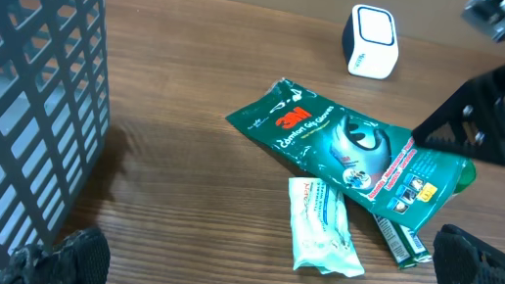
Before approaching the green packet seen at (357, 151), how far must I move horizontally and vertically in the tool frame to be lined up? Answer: You'd move 106 mm to the right and 128 mm down.
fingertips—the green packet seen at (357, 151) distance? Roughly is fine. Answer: About 326 mm straight-line.
